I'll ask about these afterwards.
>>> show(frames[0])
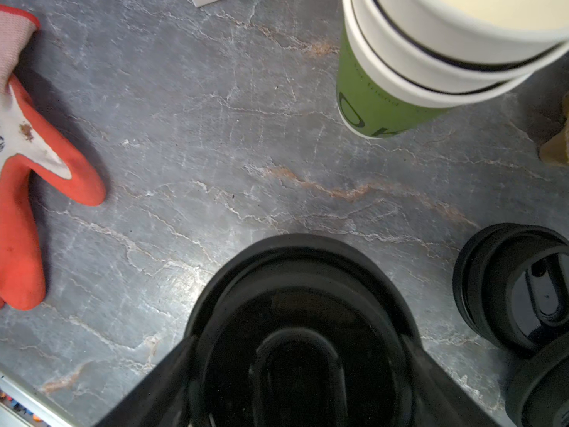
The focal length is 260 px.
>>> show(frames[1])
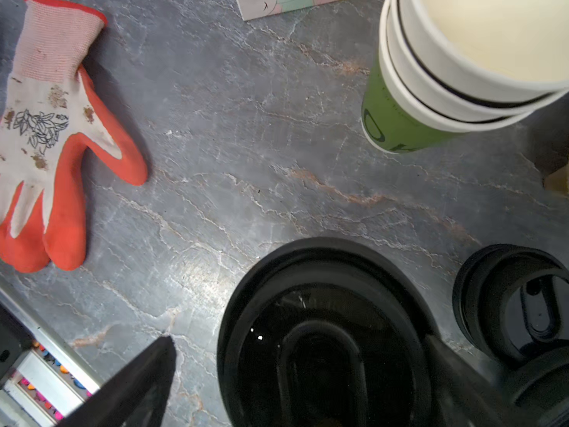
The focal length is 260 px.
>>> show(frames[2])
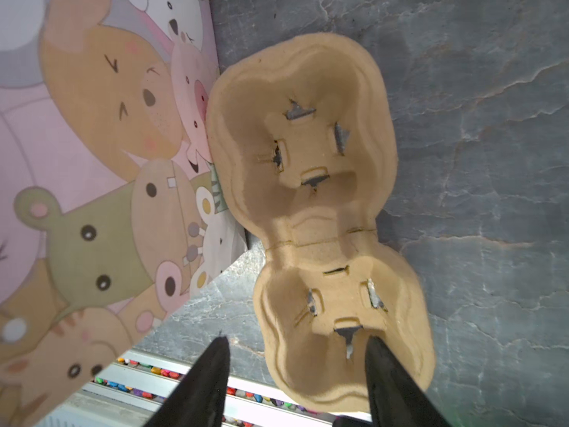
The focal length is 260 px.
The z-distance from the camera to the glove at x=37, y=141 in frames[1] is 226 mm.
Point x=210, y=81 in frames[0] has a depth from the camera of 210 mm.
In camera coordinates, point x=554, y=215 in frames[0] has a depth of 199 mm.
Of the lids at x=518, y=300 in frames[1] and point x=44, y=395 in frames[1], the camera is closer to the lids at x=518, y=300 in frames[1].
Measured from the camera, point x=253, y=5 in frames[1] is 220 mm away.
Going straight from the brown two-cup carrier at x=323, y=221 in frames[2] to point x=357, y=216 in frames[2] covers 20 mm.
